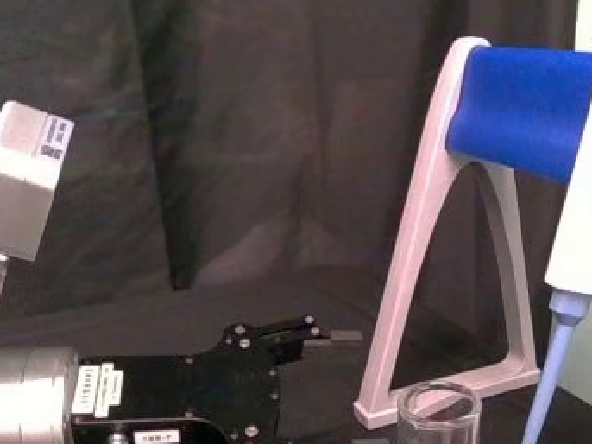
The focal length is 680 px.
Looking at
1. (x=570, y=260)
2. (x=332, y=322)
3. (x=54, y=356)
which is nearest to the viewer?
(x=570, y=260)

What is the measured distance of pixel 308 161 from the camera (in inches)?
31.82

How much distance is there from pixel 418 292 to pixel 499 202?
0.398 metres

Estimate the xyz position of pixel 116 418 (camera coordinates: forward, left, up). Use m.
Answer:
(0.317, 0.082, -0.091)

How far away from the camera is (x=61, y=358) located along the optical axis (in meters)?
0.330

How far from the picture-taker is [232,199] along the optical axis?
794 mm

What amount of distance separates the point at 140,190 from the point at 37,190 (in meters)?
0.505

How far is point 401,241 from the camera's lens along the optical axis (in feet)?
1.585

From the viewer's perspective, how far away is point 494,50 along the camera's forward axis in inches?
16.75

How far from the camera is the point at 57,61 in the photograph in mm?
677

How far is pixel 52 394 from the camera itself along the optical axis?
0.314 m

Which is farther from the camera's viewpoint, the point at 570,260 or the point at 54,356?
the point at 54,356

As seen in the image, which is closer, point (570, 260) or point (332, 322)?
point (570, 260)

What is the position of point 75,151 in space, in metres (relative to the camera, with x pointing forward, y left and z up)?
(0.704, 0.213, 0.067)

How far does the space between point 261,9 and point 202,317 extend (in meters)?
0.325

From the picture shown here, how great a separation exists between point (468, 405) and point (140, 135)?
636 millimetres

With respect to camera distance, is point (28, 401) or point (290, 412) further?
point (290, 412)

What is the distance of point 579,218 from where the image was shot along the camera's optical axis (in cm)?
30.4

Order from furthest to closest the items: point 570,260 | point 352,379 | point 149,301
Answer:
point 149,301 > point 352,379 > point 570,260

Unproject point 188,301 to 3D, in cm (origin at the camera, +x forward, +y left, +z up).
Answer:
(75.5, 11.5, -8.8)

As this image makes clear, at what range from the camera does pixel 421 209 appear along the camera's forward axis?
46.7 centimetres

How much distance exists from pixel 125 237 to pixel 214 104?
0.170 meters

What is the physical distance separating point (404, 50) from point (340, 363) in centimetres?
38.6
